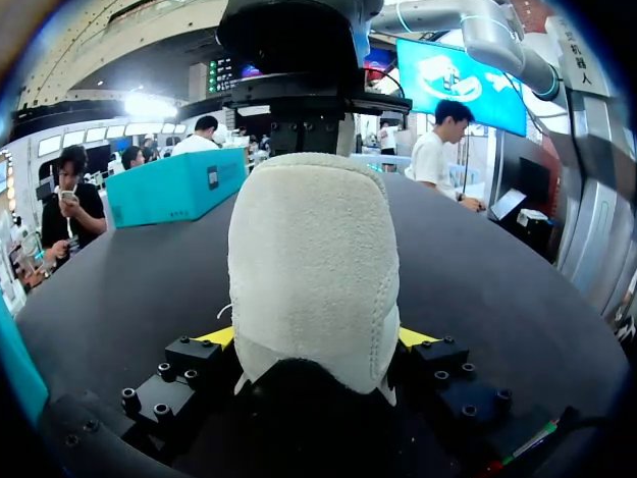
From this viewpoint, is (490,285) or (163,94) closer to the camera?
(490,285)

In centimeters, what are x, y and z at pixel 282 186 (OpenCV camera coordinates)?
(-1.1, -1.7, 6.8)

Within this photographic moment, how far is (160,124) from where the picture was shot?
4.371 meters

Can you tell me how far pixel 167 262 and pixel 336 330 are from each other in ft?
0.889

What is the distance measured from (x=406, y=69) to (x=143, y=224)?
1.730 meters

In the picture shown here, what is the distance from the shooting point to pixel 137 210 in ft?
1.212

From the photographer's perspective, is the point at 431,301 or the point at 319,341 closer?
the point at 319,341

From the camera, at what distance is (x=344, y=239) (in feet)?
0.219

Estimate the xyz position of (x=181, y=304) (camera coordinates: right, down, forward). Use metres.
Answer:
(-0.130, 0.061, 0.169)

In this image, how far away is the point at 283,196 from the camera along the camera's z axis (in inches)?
2.66

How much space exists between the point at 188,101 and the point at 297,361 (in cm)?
763.1

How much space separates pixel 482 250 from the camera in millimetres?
258

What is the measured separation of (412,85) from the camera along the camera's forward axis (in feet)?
3.740

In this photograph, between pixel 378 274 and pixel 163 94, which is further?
pixel 163 94

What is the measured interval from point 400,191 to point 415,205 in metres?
0.148

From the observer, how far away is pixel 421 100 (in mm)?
1166

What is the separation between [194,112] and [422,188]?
7.211 m

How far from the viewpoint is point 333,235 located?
0.218ft

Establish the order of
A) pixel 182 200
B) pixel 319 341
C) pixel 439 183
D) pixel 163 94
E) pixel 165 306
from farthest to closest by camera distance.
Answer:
1. pixel 163 94
2. pixel 439 183
3. pixel 182 200
4. pixel 165 306
5. pixel 319 341

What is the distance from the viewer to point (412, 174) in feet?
3.581

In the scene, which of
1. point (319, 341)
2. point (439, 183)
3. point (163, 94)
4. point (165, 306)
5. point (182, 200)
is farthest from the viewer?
point (163, 94)

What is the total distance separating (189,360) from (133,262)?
286 millimetres

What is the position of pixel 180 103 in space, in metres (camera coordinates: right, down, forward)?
(-4.257, -4.262, 4.694)
